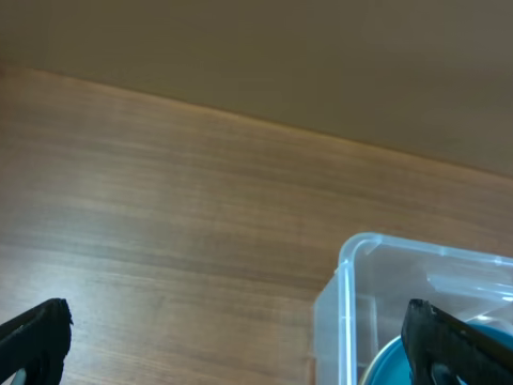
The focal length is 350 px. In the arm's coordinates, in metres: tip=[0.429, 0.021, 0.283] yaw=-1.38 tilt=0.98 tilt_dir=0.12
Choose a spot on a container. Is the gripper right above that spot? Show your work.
Container: pixel (510, 294)
Going straight down, the gripper lands at: (207, 372)
Offset right in the picture ≈ 0.278 m
Offset up in the picture ≈ 0.062 m
Picture right, in the arm's axes = (cos(yaw), sin(yaw)) = (cos(-1.38), sin(-1.38)) = (0.190, -0.982)
Picture up, in the arm's axes = (-sin(yaw), cos(yaw)) = (0.982, 0.190)
Move = offset right × picture right + offset up × picture up = 0.278 × (0.190, -0.982) + 0.062 × (0.982, 0.190) = (0.114, -0.261) m
Goal = tip + move = (0.429, 0.021) + (0.114, -0.261) = (0.543, -0.240) m
Length of the move = √(0.114² + (-0.261)²) = 0.285 m
Lined up (within 0.02 m)? 0.285 ≥ 0.02, so no
